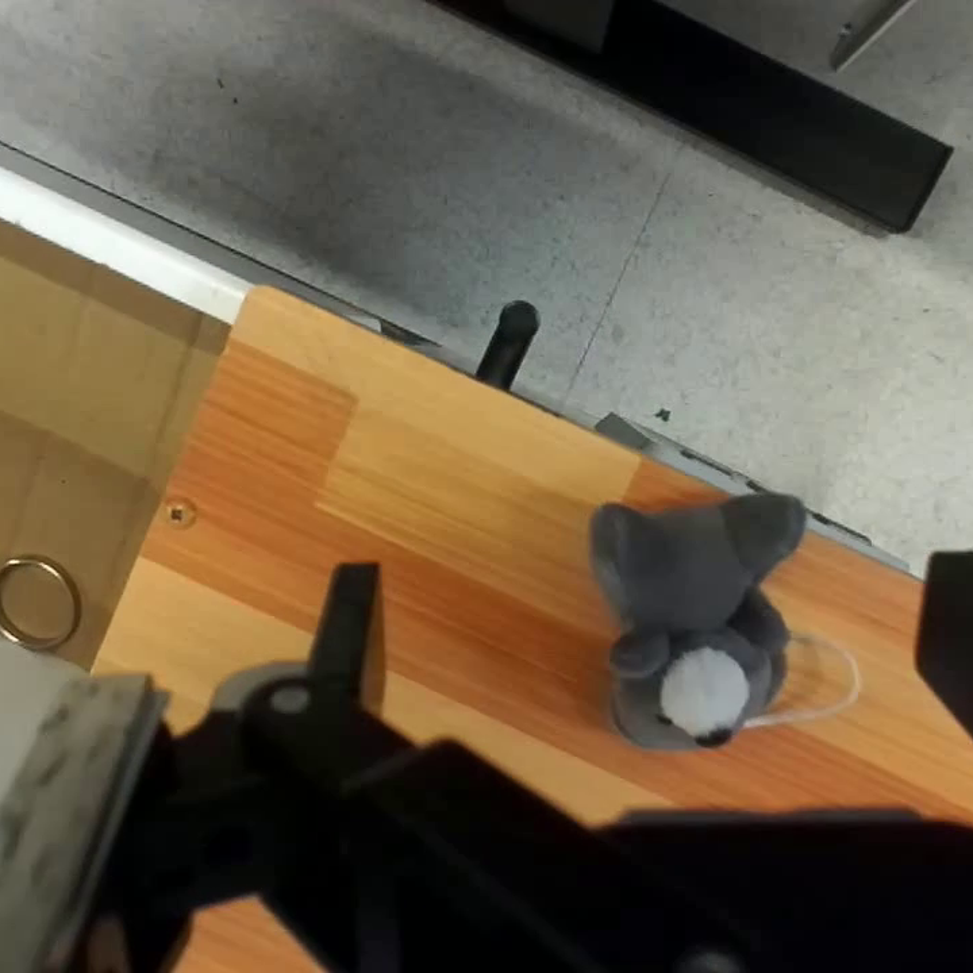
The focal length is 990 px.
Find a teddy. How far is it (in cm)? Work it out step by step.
Pixel: (685, 562)
Edges: (697, 507), (713, 747)
Span in the image = sqrt((713 - 697)**2 + (747 - 507)**2) = 241 px
Physical span ~ 5.1 cm
Depth = focal length * physical span / span in the image = 990 * 5.1 / 241 = 21.0 cm
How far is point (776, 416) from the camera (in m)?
0.825
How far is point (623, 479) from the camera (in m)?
0.246
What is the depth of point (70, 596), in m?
0.362
